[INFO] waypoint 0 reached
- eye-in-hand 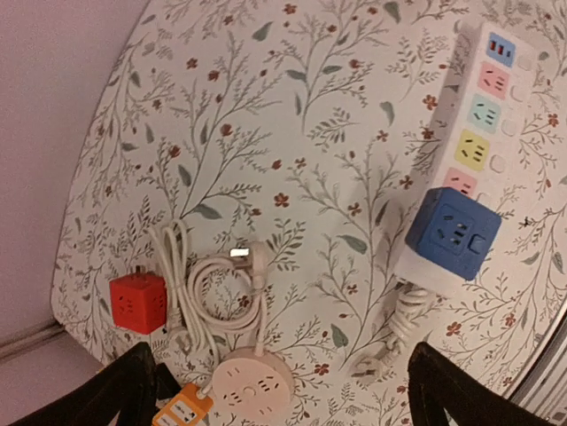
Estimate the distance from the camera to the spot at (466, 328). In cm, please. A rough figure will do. 29 cm
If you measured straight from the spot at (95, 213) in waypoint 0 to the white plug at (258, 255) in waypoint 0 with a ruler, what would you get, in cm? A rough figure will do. 27 cm
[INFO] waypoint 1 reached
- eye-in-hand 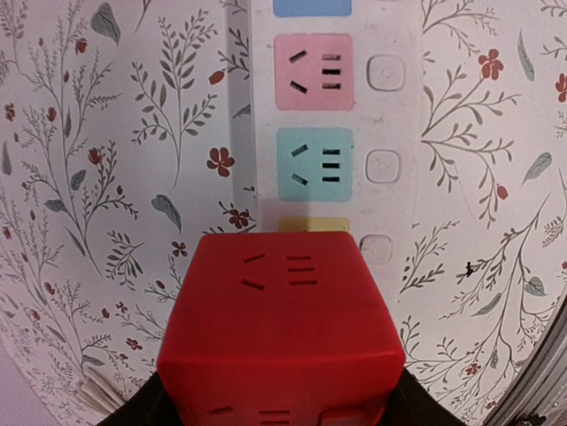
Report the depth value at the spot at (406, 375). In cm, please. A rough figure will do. 7 cm
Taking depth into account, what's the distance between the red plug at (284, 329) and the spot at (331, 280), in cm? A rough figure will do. 2 cm
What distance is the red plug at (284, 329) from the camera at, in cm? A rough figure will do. 7 cm
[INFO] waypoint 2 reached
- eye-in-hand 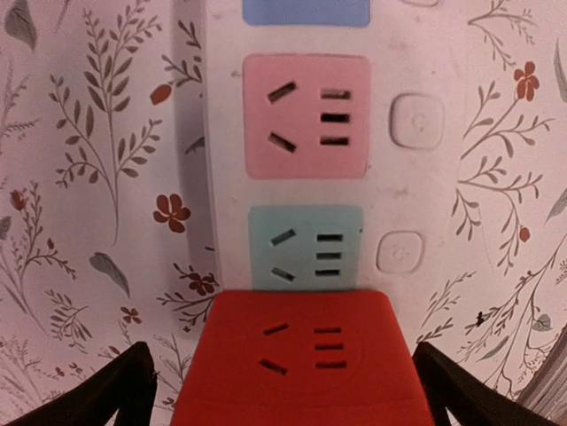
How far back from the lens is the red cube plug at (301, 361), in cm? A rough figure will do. 7 cm
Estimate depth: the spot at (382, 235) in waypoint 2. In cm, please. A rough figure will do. 9 cm
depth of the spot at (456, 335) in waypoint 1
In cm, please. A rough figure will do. 20 cm
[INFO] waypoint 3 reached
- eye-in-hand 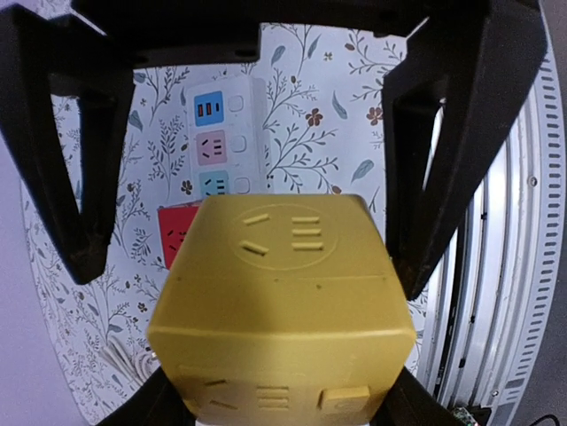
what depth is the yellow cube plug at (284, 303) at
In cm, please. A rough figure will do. 6 cm
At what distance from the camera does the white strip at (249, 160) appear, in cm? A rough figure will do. 29 cm
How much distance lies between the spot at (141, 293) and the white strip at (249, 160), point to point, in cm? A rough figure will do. 26 cm
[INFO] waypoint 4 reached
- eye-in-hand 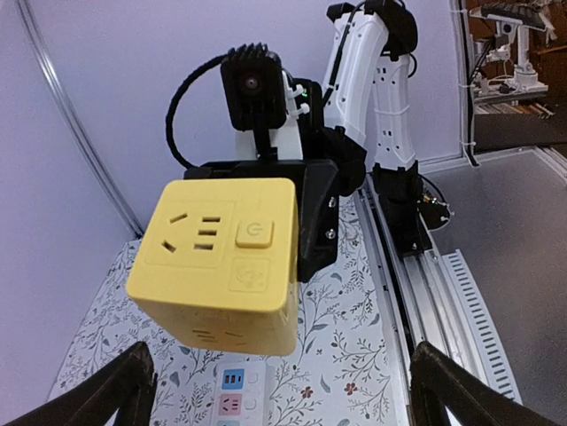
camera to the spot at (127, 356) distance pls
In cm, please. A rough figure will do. 8 cm
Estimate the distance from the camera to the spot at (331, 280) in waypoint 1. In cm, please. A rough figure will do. 8 cm
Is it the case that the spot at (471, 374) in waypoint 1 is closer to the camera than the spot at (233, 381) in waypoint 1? no
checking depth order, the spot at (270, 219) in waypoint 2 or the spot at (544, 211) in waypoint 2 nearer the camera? the spot at (270, 219) in waypoint 2
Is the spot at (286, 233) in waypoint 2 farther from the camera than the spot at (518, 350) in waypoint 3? no
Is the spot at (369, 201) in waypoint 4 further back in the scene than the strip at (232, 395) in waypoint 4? yes
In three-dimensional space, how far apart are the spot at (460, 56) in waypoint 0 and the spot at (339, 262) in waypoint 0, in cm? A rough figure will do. 27 cm
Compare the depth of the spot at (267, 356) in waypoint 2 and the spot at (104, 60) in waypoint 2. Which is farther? the spot at (104, 60) in waypoint 2
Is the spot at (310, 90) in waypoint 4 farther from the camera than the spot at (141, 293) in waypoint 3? no
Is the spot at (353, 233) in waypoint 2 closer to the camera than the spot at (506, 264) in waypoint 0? yes
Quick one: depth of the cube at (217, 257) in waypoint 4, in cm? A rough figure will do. 10 cm
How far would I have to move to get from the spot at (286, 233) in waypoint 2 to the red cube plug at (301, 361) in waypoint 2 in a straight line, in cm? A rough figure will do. 4 cm
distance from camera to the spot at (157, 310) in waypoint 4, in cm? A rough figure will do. 10 cm
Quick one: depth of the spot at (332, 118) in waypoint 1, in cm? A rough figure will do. 13 cm
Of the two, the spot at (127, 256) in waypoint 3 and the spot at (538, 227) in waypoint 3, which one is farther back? the spot at (127, 256) in waypoint 3
